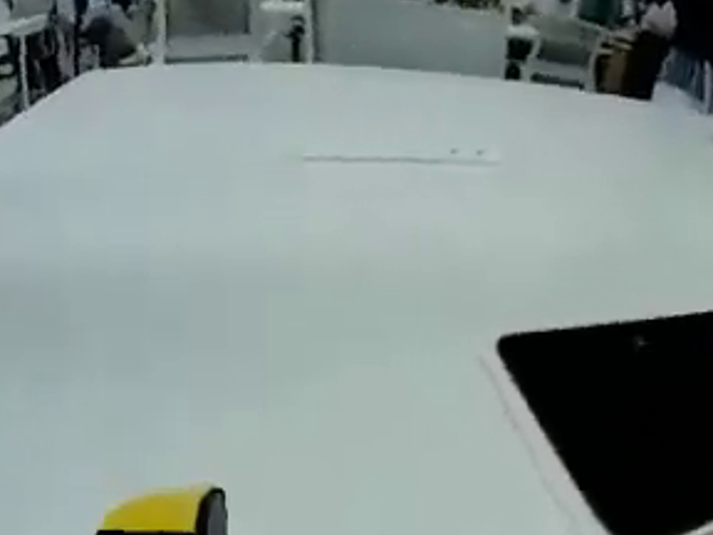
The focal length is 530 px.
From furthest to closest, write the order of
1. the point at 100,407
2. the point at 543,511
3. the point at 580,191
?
the point at 580,191 > the point at 100,407 > the point at 543,511

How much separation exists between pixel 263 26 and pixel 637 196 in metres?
1.747

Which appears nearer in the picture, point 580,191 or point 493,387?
point 493,387

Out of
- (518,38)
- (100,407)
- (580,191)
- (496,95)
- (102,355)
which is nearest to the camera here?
(100,407)

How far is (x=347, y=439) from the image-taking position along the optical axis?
0.858 feet

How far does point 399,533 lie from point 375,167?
46.7 centimetres

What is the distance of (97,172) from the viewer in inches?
24.25

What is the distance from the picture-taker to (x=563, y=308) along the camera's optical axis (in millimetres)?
360

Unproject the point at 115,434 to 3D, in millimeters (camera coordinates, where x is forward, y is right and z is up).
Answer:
(262, -141, -87)

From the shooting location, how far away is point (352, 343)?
32.9cm

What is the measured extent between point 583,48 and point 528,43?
407 millimetres

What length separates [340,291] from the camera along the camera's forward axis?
1.255ft

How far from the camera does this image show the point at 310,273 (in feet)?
1.322

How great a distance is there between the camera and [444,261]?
0.420 metres

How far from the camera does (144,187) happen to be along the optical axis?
1.848 feet

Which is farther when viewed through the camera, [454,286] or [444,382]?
[454,286]

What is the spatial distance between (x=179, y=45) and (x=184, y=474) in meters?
2.031

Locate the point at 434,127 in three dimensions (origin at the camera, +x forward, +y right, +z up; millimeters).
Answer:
(767, 110, 210)

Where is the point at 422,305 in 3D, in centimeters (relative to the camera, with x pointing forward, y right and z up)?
(36.6, 4.6, -2.7)

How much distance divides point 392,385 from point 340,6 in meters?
1.093

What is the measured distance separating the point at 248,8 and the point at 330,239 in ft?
5.781

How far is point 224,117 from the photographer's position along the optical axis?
816 mm

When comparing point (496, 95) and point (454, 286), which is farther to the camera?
point (496, 95)
